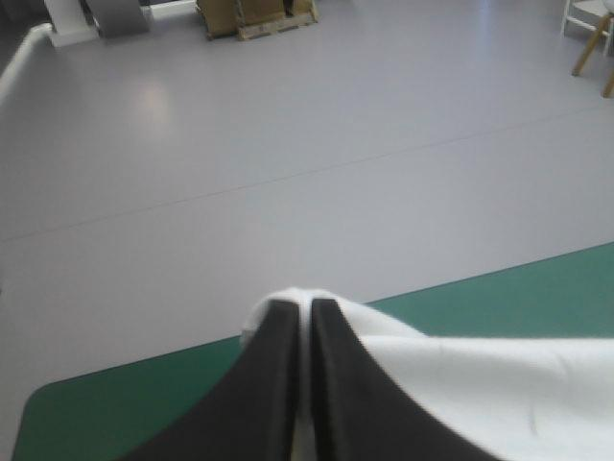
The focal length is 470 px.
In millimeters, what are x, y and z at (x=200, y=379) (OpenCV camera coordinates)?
(-150, 253, 696)

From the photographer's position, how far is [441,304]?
750mm

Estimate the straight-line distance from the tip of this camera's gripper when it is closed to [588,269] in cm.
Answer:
79.8

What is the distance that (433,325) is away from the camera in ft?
2.37

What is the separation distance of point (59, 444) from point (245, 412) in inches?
28.20

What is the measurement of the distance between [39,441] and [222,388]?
2.391ft

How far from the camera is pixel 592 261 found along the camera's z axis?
78.3 centimetres

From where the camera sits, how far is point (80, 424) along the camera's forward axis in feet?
2.18

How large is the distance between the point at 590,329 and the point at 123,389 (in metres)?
0.68

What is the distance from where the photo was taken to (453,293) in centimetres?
76.5

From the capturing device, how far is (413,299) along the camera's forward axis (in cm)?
76.6

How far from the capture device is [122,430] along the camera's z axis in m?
0.65

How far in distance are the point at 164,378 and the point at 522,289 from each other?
1.856 ft

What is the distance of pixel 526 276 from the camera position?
30.50 inches

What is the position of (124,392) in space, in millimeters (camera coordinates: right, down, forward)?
(-260, 270, 696)

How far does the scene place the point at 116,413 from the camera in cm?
67.0

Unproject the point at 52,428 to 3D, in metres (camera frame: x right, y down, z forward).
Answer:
(-0.347, 0.308, 0.663)

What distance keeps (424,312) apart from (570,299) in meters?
0.22
